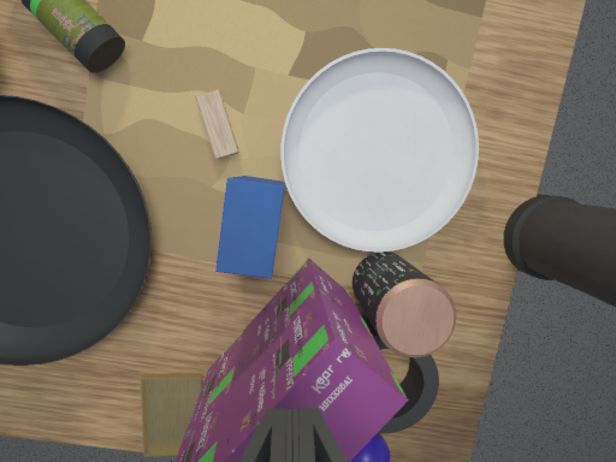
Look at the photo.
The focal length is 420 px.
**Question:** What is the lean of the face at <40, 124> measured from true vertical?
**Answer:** 66°

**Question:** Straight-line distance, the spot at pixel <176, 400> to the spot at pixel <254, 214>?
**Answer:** 11.0 inches

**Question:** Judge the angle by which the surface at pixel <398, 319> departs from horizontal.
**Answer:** 0°

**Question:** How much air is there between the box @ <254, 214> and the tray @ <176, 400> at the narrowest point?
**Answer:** 6.0 inches

